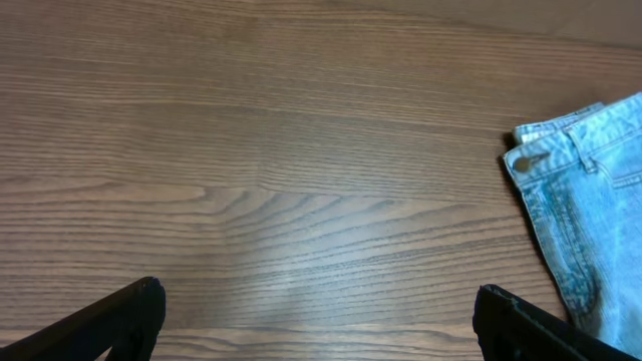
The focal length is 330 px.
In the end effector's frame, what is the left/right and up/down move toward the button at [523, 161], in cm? Right: 22.4 cm; down: 6.7 cm
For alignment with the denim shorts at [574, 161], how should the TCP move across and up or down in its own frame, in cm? Right: 27.7 cm; down: 6.4 cm
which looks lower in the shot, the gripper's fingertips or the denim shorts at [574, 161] The gripper's fingertips
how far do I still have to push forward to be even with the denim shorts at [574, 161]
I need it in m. 0.257 m
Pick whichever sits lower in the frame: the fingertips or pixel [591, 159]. The fingertips
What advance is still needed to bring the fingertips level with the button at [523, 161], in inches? 10.4 in
